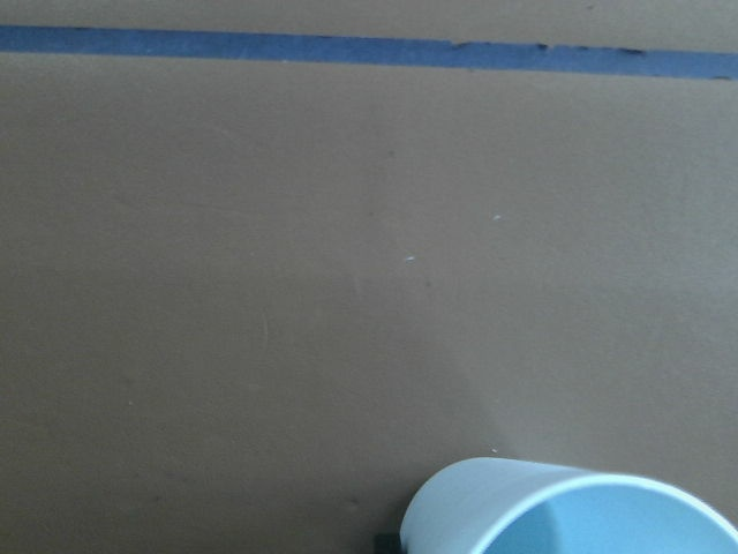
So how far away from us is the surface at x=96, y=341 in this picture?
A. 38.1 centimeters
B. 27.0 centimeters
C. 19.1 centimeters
C.
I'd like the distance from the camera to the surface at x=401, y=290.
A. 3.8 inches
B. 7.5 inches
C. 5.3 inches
B.
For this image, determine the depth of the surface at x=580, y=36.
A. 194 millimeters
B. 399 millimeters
A.
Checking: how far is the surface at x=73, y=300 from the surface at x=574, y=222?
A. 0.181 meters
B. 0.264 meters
A.
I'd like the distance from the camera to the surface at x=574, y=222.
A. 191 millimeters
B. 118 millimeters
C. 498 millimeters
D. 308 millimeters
A.
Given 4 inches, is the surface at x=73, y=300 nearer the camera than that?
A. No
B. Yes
A.
